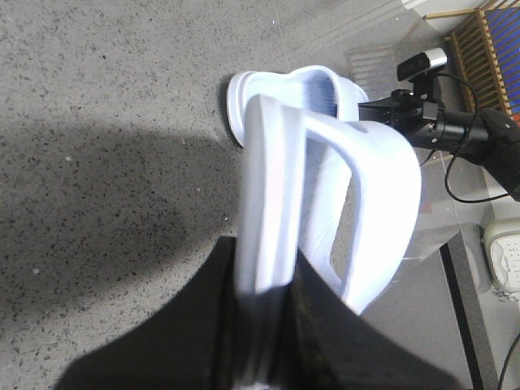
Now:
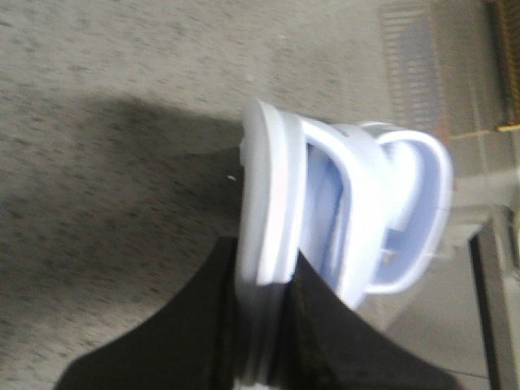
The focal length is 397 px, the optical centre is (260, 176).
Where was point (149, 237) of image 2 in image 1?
[131, 233]
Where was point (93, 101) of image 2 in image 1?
[87, 131]
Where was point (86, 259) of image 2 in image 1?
[82, 247]
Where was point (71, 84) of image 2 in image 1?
[72, 119]
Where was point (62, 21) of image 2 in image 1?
[64, 75]
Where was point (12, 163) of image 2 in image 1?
[29, 175]
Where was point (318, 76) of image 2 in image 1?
hidden
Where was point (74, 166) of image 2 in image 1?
[73, 178]
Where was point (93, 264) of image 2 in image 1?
[88, 251]
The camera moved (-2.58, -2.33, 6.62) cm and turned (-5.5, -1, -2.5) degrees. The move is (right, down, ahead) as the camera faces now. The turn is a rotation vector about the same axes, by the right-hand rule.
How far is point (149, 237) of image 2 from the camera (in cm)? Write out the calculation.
In image 1: (131, 233)
Lens distortion: small
With the camera's turn undone = (131, 233) rotated by (5.5, 1, 2.5) degrees = (138, 189)
Disparity in y = 189 - 237 = -48 px
Pixels from centre = 189 - 176 = 13 px
Depth = (focal length · move down - pixels from centre · move ahead) / disparity = (397 · (-2.33) - 13 · 6.62) / (-48) = (-925.01 - 86.06) / (-48) = -1011.07 / (-48) = 21.1 cm
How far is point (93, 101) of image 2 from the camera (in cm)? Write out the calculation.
In image 1: (87, 131)
Lens distortion: small
With the camera's turn undone = (87, 131) rotated by (5.5, 1, 2.5) degrees = (95, 85)
Disparity in y = 85 - 101 = -16 px
Pixels from centre = 85 - 176 = -91 px
Depth = (focal length · move down - pixels from centre · move ahead) / disparity = (397 · (-2.33) - (-91) · 6.62) / (-16) = (-925.01 - (-602.42)) / (-16) = -322.59 / (-16) = 20.2 cm
